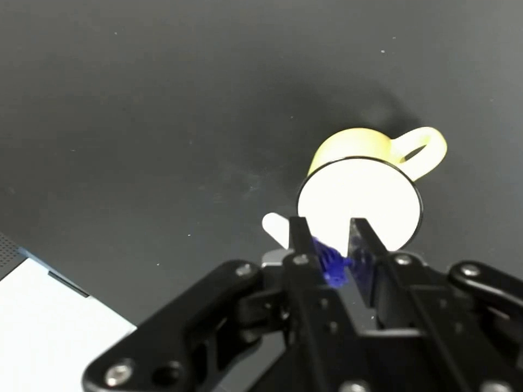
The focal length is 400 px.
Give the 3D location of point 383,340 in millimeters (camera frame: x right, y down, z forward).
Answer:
(29, 34, 94)

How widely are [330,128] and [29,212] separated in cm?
40.1

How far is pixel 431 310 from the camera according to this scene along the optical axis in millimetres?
95

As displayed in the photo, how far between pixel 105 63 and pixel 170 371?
1.239 ft

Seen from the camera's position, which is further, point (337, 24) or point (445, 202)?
point (445, 202)

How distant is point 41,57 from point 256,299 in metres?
0.404

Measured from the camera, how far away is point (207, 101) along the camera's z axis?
39.2 centimetres

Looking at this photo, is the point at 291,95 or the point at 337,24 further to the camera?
the point at 291,95

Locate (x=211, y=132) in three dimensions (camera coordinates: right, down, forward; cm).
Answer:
(-5.1, -6.5, 40.7)

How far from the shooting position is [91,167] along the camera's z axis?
18.12 inches

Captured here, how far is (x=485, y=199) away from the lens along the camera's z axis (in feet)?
1.249

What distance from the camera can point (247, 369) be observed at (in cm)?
59.3

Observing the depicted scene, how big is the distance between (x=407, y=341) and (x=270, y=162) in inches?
12.75

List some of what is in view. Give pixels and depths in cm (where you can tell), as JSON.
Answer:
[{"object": "mug", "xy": [352, 142], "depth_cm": 33.3}, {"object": "blue cap", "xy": [334, 268]}]

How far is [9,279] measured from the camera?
0.907 metres

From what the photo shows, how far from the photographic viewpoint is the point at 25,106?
44.0 cm

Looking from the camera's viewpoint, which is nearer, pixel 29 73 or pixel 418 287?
pixel 418 287

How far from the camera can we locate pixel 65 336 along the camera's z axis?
0.920 meters
